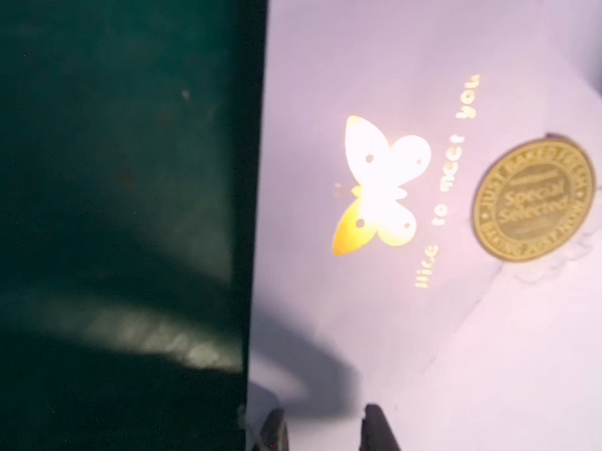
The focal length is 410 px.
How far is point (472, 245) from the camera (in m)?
0.09
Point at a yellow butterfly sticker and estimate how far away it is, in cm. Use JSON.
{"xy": [383, 164], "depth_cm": 8.0}
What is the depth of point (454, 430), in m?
0.12
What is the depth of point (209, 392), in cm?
8.4
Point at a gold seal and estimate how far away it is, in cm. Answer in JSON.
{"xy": [535, 195], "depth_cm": 9.0}
